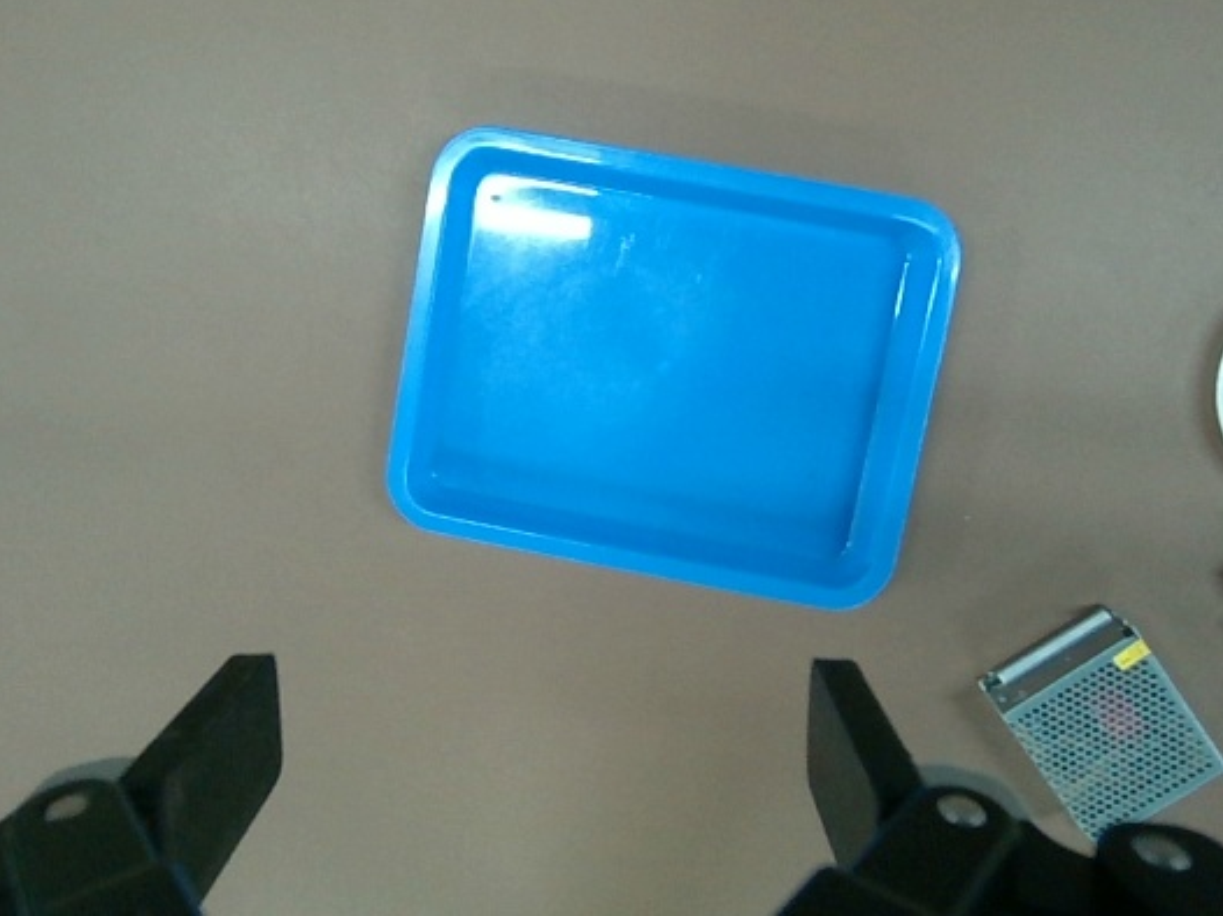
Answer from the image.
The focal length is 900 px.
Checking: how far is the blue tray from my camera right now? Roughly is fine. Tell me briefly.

60 centimetres or so.

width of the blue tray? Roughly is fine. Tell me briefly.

About 33 centimetres.

